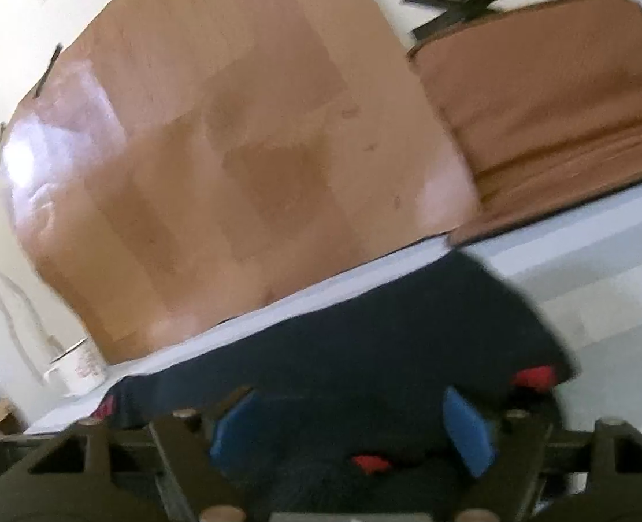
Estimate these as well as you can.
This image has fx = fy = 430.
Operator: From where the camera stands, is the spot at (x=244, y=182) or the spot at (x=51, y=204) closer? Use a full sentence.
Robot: Between the spot at (x=244, y=182) and the spot at (x=51, y=204), the one closer to the camera is the spot at (x=244, y=182).
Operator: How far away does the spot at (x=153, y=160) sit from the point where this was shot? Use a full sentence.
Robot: The spot at (x=153, y=160) lies at roughly 541 mm from the camera.
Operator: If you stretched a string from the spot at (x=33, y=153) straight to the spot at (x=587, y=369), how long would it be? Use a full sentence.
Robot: The spot at (x=33, y=153) and the spot at (x=587, y=369) are 763 mm apart.
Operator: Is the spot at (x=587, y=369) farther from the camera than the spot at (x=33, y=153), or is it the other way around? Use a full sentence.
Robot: Comparing how far the spot at (x=587, y=369) and the spot at (x=33, y=153) are from the camera, the farther is the spot at (x=33, y=153).
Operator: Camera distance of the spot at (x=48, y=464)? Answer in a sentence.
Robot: The camera's distance to the spot at (x=48, y=464) comes out to 66 mm.
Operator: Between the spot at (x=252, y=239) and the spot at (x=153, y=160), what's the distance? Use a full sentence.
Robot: The direct distance between the spot at (x=252, y=239) and the spot at (x=153, y=160) works out to 177 mm.
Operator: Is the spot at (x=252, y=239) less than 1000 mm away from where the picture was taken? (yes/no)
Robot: Yes.
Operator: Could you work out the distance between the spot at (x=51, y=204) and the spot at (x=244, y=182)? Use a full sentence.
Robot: The distance of the spot at (x=51, y=204) from the spot at (x=244, y=182) is about 361 mm.
